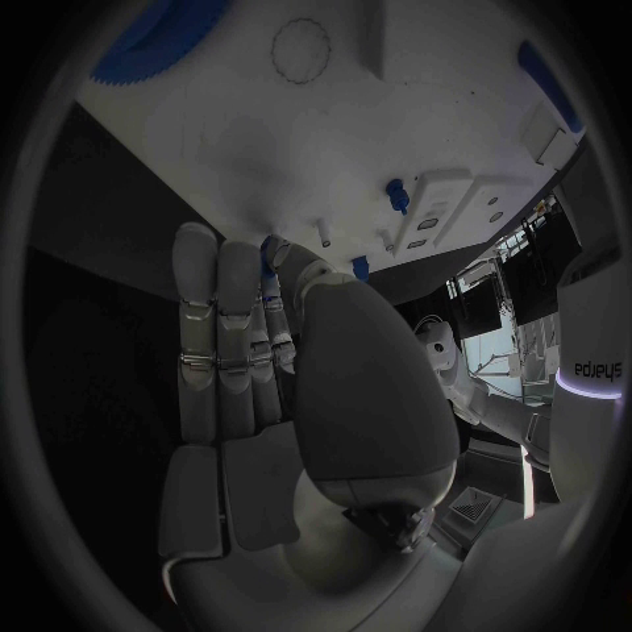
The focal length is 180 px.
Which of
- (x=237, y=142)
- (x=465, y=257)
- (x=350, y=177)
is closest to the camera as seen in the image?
(x=237, y=142)

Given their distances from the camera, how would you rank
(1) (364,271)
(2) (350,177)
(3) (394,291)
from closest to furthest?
1. (2) (350,177)
2. (1) (364,271)
3. (3) (394,291)

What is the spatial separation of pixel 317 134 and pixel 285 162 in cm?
2.2

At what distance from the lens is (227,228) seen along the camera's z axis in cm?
11.8

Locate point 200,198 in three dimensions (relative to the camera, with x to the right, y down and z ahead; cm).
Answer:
(-6.8, -5.8, 8.6)

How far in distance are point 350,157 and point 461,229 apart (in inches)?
7.35

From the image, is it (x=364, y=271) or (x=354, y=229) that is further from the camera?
(x=364, y=271)

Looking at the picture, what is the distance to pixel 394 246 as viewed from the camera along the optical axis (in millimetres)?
197

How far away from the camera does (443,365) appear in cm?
28.3

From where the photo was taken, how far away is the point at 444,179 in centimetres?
9.9

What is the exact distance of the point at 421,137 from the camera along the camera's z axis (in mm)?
75

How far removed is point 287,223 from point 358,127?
0.256ft

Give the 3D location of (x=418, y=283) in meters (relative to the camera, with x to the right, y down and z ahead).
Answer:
(0.280, -0.067, 0.415)

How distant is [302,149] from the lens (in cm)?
8.0

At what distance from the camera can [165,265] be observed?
0.433 feet

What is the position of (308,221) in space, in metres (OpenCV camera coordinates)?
(-0.003, -0.061, 0.137)

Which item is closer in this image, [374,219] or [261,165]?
[261,165]

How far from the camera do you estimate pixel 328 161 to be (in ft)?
0.29

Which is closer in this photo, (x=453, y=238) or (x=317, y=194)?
(x=317, y=194)

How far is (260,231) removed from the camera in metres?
0.13

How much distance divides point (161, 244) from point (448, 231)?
0.966 feet

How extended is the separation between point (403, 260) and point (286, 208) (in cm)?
19.9
